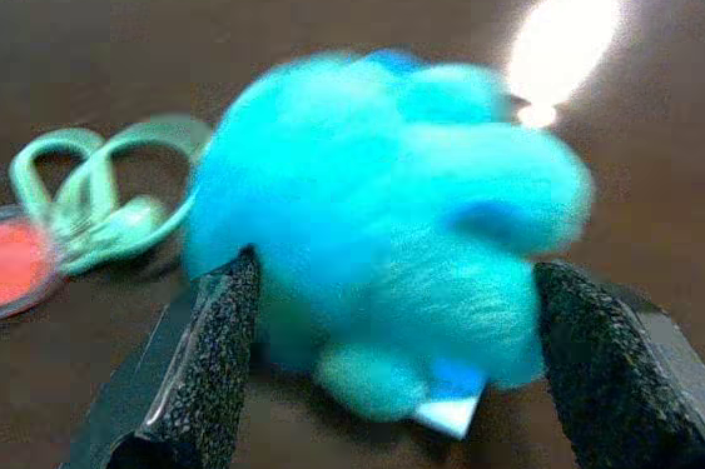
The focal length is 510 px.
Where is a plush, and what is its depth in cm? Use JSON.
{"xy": [388, 260], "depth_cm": 9.5}
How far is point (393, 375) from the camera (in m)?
0.099
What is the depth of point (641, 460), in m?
0.071
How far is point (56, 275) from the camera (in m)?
0.119
